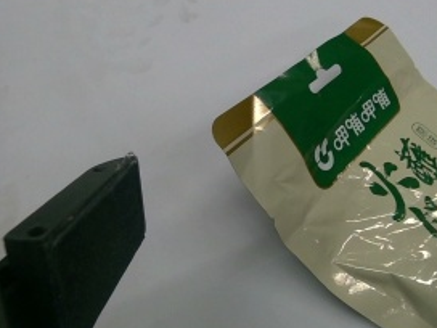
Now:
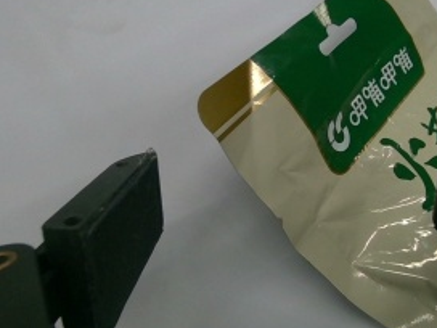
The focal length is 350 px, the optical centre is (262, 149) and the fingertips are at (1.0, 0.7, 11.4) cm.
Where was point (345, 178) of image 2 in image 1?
[328, 192]
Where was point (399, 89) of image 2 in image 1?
[377, 122]
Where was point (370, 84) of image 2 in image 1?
[352, 117]
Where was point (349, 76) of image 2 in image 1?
[334, 110]
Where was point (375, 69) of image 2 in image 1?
[357, 105]
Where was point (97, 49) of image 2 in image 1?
[128, 84]
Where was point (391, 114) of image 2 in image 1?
[369, 142]
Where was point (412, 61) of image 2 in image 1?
[389, 100]
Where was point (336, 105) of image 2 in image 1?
[322, 133]
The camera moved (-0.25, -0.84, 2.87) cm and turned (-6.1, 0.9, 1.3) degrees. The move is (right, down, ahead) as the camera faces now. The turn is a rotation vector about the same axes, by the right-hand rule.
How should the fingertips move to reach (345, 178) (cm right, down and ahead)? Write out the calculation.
In image 1: (328, 192)
Lens distortion: small
Without the rotation = (328, 192) rotated by (6.1, -0.9, -1.3) degrees = (322, 153)
Disparity in y = 153 − 178 = -25 px
Pixels from centre = 153 − 149 = 4 px
Depth = (focal length × move down − pixels from centre × move ahead) ÷ disparity = (350 × (-0.84) − 4 × 2.87) ÷ (-25) = (-294 − 11.48) ÷ (-25) = -305.48 ÷ (-25) = 12.2 cm
Right of the camera = (x − centre x) × depth ÷ focal length = (345 − 262) × 12.2 ÷ 350 = 2.9 cm
Down from the camera = (y − centre y) × depth ÷ focal length = (178 − 149) × 12.2 ÷ 350 = 1.0 cm
From the fingertips = (right, down, depth) − fingertips = (2.9, 1.0, 12.2) − (1.0, 0.7, 11.4) = (1.9, 0.3, 0.8) cm
Would closing now pinch that exact spot? maybe
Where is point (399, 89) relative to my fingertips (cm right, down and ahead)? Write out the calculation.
In image 1: (377, 122)
Lens distortion: small
Without the rotation = (377, 122) rotated by (6.1, -0.9, -1.3) degrees = (371, 82)
Disparity in x = 371 − 399 = -28 px
Pixels from centre = 371 − 262 = 109 px
Depth = (focal length × move right − pixels from centre × move ahead) ÷ disparity = (350 × (-0.25) − 109 × 2.87) ÷ (-28) = (-87.5 − 312.83) ÷ (-28) = -400.33 ÷ (-28) = 14.3 cm
Right of the camera = (x − centre x) × depth ÷ focal length = (399 − 262) × 14.3 ÷ 350 = 5.6 cm
Down from the camera = (y − centre y) × depth ÷ focal length = (89 − 149) × 14.3 ÷ 350 = -2.5 cm
From the fingertips = (right, down, depth) − fingertips = (5.6, -2.5, 14.3) − (1.0, 0.7, 11.4) = (4.6, -3.2, 2.9) cm
Would closing now pinch that exact spot? no
